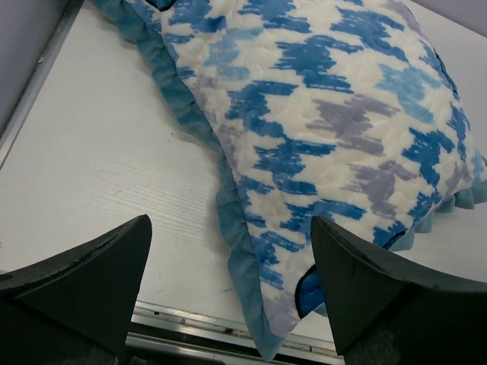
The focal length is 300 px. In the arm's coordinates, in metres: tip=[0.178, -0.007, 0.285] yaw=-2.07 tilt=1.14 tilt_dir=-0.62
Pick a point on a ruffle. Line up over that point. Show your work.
Ruffle: at (236, 251)
Going straight down, the gripper lands at: (186, 243)
Offset right in the image ≈ 0.055 m
Offset up in the image ≈ -0.011 m
Image right, in the arm's axes = (cos(yaw), sin(yaw)) = (cos(-2.07), sin(-2.07)) = (-0.479, -0.878)
Image up, in the arm's axes = (-sin(yaw), cos(yaw)) = (0.878, -0.479)
Move = offset right · image right + offset up · image up = 0.055 · (-0.479, -0.878) + (-0.011) · (0.878, -0.479) = (-0.036, -0.043) m
New position = tip + move = (0.178, -0.007) + (-0.036, -0.043) = (0.142, -0.050) m
Distance to move = √((-0.036)² + (-0.043)²) = 0.056 m
Lined up to begin with (within 0.02 m)? 0.056 ≥ 0.02, so no
